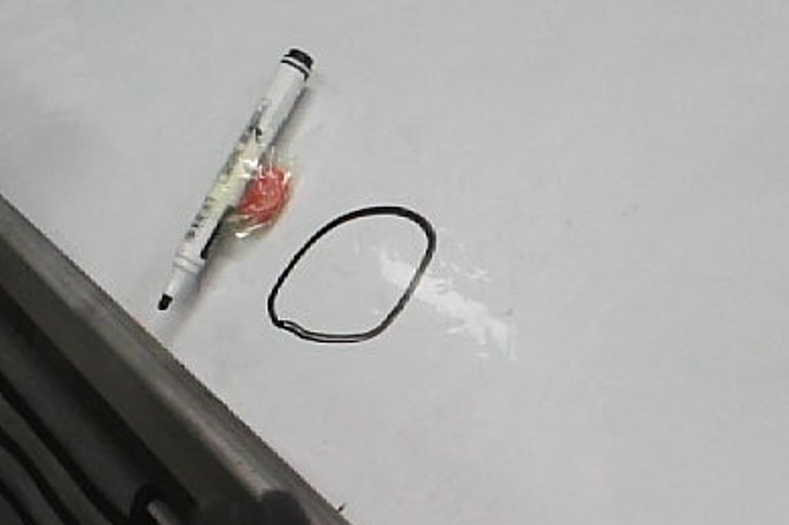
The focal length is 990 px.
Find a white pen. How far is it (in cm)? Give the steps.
Pixel: (278, 100)
Edges: (162, 308), (304, 53)
Span in pixels = sqrt((304 - 162)^2 + (308 - 53)^2) = 292 px
Physical span ≈ 13.7 cm
Depth = focal length * physical span / span in pixels = 990 * 13.7 / 292 = 46.4 cm
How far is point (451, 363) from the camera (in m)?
0.382
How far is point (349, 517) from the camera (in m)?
0.386
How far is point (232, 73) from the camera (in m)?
0.517
